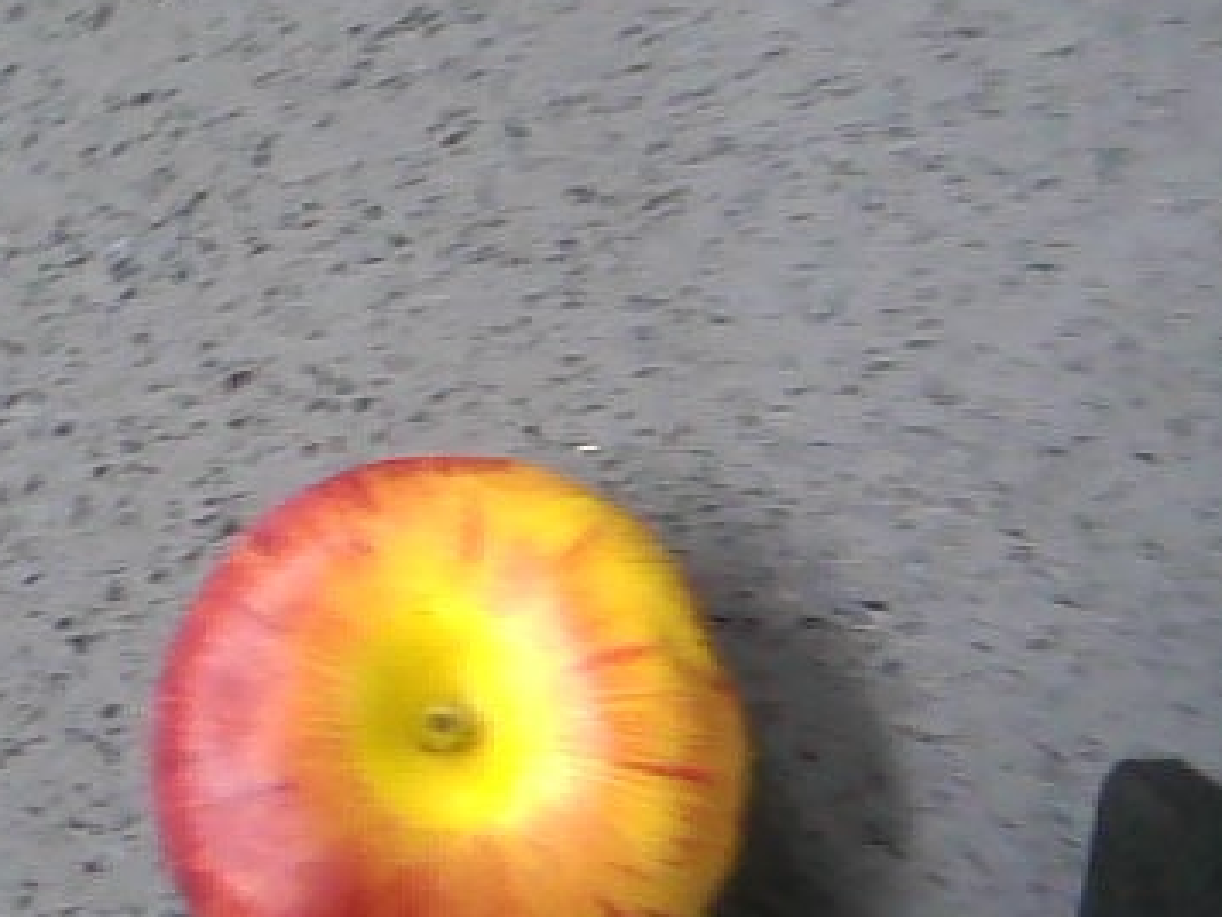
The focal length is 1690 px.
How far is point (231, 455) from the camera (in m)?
0.26
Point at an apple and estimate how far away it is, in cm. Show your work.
Pixel: (454, 729)
Edge pixels: (188, 895), (706, 636)
Apparent size = √((706 - 188)² + (895 - 636)²) = 579 px
Real size ≈ 6.4 cm
Distance = focal length · real size / apparent size = 1690 · 6.4 / 579 = 18.7 cm
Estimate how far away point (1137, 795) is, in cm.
10.5
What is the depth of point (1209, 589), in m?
0.26
